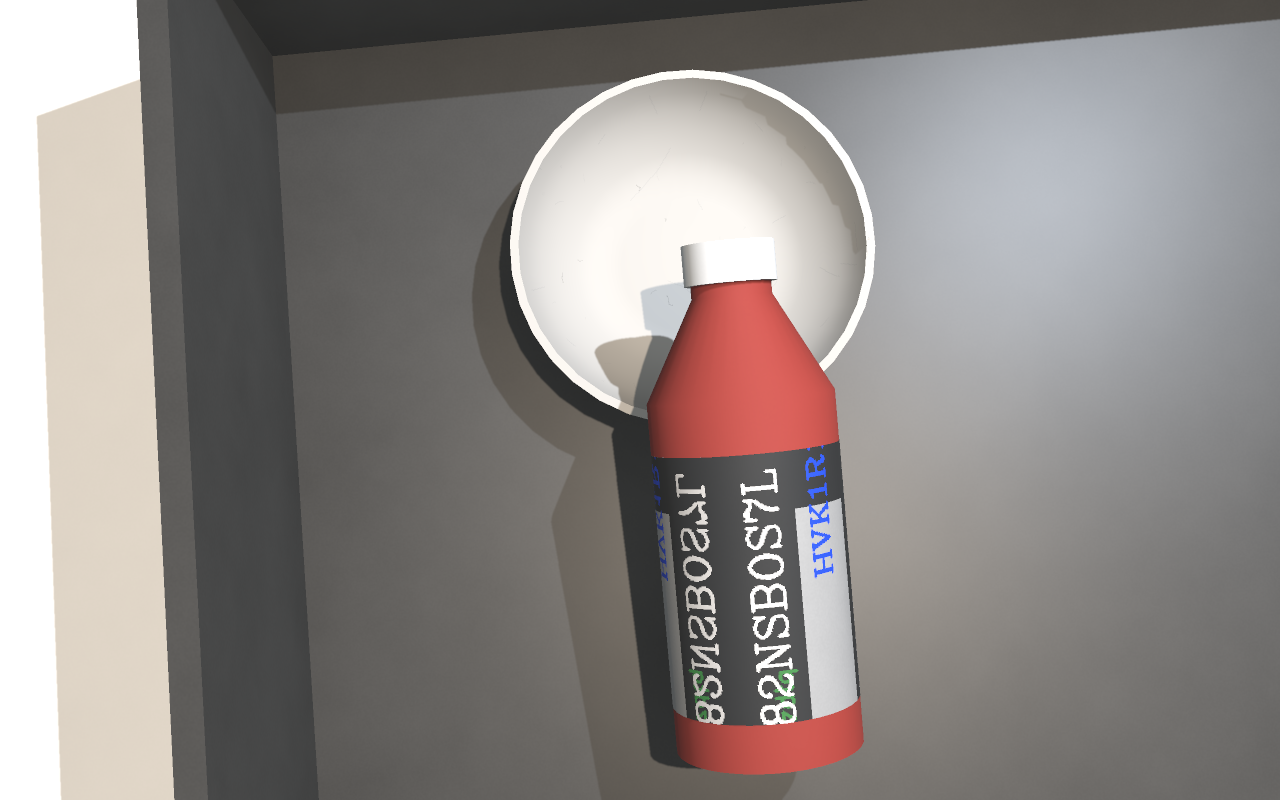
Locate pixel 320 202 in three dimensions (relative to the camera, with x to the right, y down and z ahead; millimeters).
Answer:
(-122, -75, 495)

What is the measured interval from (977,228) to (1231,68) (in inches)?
4.68

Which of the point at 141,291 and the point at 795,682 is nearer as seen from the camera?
the point at 795,682

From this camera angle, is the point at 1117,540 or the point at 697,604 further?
the point at 1117,540

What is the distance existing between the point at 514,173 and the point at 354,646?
0.186m

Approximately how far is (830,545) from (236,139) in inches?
9.47

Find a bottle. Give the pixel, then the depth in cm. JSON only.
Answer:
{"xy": [752, 528], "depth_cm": 38.9}

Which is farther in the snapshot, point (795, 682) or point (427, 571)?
point (427, 571)

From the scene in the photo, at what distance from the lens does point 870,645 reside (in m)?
0.472

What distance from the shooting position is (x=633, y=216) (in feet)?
1.608

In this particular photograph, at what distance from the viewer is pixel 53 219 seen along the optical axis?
1.632 ft

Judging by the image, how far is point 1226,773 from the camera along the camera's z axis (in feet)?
1.527

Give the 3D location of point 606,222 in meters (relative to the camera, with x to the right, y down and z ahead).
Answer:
(-0.013, -0.067, 0.489)

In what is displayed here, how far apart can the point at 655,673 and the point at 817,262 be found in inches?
6.35

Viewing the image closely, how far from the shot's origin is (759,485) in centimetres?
38.9

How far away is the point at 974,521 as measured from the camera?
18.82 inches

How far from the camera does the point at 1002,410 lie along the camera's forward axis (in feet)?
1.587

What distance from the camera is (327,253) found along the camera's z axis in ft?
1.615
